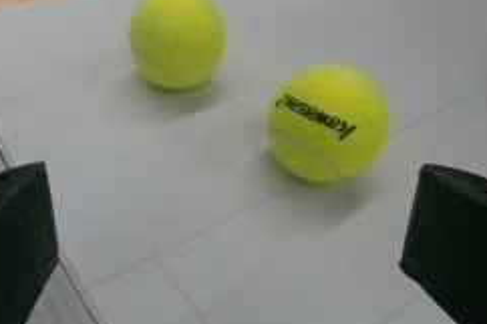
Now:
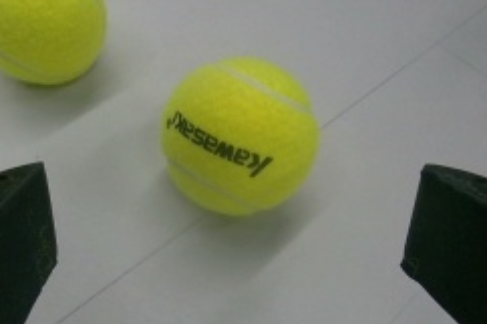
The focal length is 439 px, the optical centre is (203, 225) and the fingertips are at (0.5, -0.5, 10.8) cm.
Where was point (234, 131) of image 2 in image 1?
[330, 104]
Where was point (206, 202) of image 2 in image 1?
[299, 168]
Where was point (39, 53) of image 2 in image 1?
[179, 59]
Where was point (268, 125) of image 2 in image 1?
[355, 102]
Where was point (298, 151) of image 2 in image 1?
[375, 125]
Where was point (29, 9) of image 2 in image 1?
[178, 27]
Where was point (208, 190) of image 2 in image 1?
[304, 152]
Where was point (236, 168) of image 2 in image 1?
[329, 131]
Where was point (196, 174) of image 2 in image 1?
[297, 137]
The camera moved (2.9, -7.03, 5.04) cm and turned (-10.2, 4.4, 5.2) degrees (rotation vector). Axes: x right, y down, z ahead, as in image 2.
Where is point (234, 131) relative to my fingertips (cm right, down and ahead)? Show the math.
In image 1: (330, 104)
Lens distortion: small
Without the rotation = (330, 104) rotated by (10.2, -4.4, -5.2) degrees = (286, 7)
Shift in y = 7 - 131 = -124 px
Pixels from centre = 7 - 225 = -218 px
Depth = (focal length * move down - pixels from centre * move ahead) / shift = (439 * (-7.03) - (-218) * 5.04) / (-124) = (-3086.17 - (-1098.72)) / (-124) = -1987.45 / (-124) = 16.0 cm
Right of the camera = (x - centre x) * depth / focal length = (234 - 203) * 16.0 / 439 = 1.1 cm
Down from the camera = (y - centre y) * depth / focal length = (131 - 225) * 16.0 / 439 = -3.4 cm
From the fingertips = (right, down, depth) - fingertips = (1.1, -3.4, 16.0) - (0.5, -0.5, 10.8) = (0.6, -2.9, 5.2) cm
Between the fingers? no
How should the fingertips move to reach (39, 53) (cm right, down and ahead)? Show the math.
In image 1: (179, 59)
Lens distortion: small
Without the rotation = (179, 59) rotated by (10.2, -4.4, -5.2) degrees = (121, -35)
Shift in y = -35 - 53 = -88 px
Pixels from centre = -35 - 225 = -260 px
Depth = (focal length * move down - pixels from centre * move ahead) / shift = (439 * (-7.03) - (-260) * 5.04) / (-88) = (-3086.17 - (-1310.4)) / (-88) = -1775.77 / (-88) = 20.2 cm
Right of the camera = (x - centre x) * depth / focal length = (39 - 203) * 20.2 / 439 = -7.5 cm
Down from the camera = (y - centre y) * depth / focal length = (53 - 225) * 20.2 / 439 = -7.9 cm
From the fingertips = (right, down, depth) - fingertips = (-7.5, -7.9, 20.2) - (0.5, -0.5, 10.8) = (-8.0, -7.4, 9.4) cm
Between the fingers? no
